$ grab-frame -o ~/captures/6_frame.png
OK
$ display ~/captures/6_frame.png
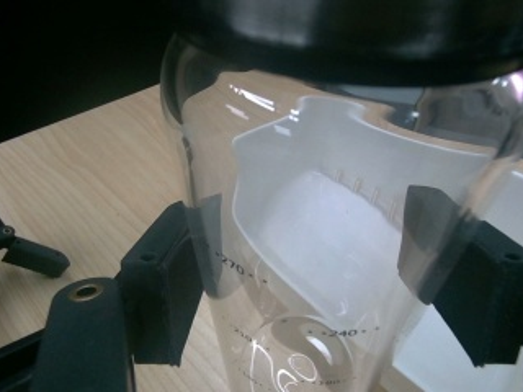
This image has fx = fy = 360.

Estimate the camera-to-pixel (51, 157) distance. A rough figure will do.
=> About 40 cm.
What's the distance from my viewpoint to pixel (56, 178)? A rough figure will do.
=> About 38 cm.
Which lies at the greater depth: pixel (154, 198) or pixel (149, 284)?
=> Pixel (154, 198).
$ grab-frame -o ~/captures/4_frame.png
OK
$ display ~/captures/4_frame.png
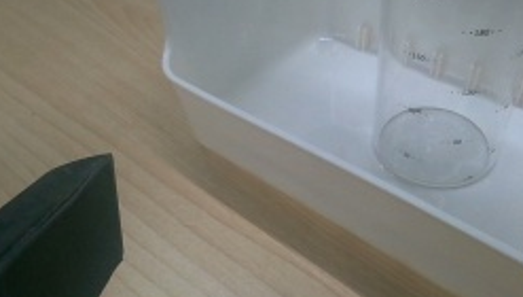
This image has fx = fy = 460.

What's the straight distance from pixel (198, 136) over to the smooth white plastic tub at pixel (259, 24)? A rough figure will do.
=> About 8 cm.
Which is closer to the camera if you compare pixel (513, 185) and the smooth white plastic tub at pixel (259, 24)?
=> Pixel (513, 185).
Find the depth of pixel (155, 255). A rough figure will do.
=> About 20 cm.
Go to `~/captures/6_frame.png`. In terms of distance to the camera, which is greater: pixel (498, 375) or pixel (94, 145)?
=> Pixel (94, 145).
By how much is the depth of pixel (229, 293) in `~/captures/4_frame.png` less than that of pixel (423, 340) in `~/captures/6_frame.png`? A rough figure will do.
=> 5 cm.
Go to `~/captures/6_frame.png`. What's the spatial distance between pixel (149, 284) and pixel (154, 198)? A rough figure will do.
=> About 29 cm.
